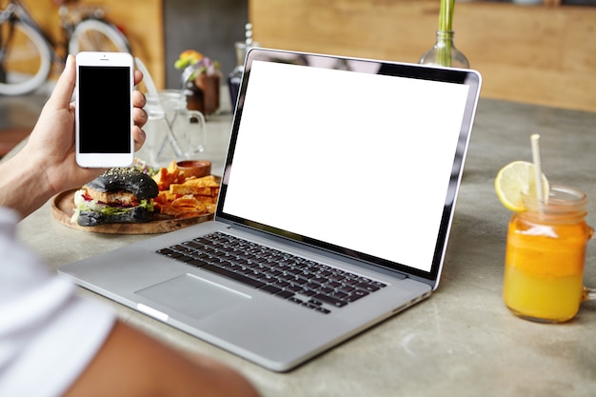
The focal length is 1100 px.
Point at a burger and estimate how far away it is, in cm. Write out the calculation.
Pixel: (116, 198)
Edge pixels: (75, 208), (157, 188)
Span in the image = sqrt((157 - 75)^2 + (208 - 188)^2) = 84 px
True span: about 9.8 cm
Distance = focal length * true span / span in the image = 1100 * 9.8 / 84 = 128.3 cm
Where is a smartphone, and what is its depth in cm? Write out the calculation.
Pixel: (104, 109)
Edge pixels: (104, 52), (105, 168)
Span in the image = sqrt((105 - 104)^2 + (168 - 52)^2) = 116 px
True span: about 12.8 cm
Distance = focal length * true span / span in the image = 1100 * 12.8 / 116 = 121.4 cm
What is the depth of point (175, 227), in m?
1.251
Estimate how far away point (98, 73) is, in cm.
121.6
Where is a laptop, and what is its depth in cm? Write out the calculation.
Pixel: (309, 208)
Edge pixels: (167, 323), (475, 71)
Span in the image = sqrt((475 - 167)^2 + (323 - 71)^2) = 398 px
True span: about 40.5 cm
Distance = focal length * true span / span in the image = 1100 * 40.5 / 398 = 111.9 cm
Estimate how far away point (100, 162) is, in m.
1.224
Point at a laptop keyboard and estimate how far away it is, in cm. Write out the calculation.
Pixel: (274, 270)
Edge pixels: (156, 251), (385, 286)
Span in the image = sqrt((385 - 156)^2 + (286 - 251)^2) = 232 px
True span: about 23.1 cm
Distance = focal length * true span / span in the image = 1100 * 23.1 / 232 = 109.5 cm
